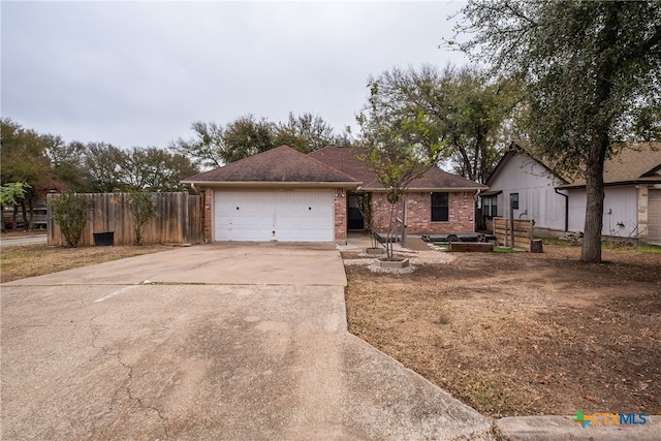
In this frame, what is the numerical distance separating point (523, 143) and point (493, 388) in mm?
15549

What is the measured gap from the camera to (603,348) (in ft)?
10.3

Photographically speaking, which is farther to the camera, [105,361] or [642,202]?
[642,202]

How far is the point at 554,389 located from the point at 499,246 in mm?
11576

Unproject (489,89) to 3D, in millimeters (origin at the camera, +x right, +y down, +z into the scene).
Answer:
(8642, -7150, 17438)

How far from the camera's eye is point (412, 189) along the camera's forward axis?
15.3 metres

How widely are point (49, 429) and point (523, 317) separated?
4.67 meters

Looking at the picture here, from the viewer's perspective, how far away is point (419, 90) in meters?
20.5

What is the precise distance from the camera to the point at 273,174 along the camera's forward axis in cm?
1233

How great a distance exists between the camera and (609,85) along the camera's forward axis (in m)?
6.18

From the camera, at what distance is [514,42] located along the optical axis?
7246 millimetres

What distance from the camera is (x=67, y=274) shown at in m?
6.42

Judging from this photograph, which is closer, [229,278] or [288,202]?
[229,278]

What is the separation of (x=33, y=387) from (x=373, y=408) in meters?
2.63

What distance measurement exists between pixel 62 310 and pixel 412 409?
4595 millimetres

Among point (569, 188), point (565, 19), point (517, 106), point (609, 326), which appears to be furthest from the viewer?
point (569, 188)

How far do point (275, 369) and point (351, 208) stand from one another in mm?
16220

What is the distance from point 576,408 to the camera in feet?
7.33

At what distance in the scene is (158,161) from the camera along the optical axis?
28.5m

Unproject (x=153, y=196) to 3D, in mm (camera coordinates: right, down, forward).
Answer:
(-6575, -882, 11875)

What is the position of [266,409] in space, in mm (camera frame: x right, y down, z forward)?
(-442, 1317, 2229)

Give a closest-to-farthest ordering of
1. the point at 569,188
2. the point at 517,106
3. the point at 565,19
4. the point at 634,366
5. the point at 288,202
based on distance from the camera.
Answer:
1. the point at 634,366
2. the point at 565,19
3. the point at 517,106
4. the point at 288,202
5. the point at 569,188

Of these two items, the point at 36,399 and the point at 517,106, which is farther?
the point at 517,106
